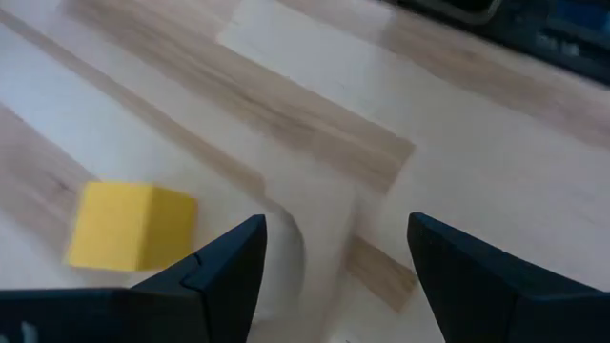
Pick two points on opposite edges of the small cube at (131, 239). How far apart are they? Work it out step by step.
Physical size: about 2.9 cm
Edge pixels: (128, 270), (137, 184)
Apparent size = sqrt((137 - 128)^2 + (270 - 184)^2) = 86 px
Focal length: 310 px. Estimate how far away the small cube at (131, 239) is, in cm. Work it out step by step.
Distance from the camera = focal length * physical size / apparent size = 310 * 2.9 / 86 = 10.5 cm
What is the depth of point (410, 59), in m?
0.13
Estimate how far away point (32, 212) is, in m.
0.15
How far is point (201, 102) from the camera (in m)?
0.15
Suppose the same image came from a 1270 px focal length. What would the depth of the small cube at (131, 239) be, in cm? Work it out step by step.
Distance from the camera = focal length * physical size / apparent size = 1270 * 2.9 / 86 = 42.8 cm
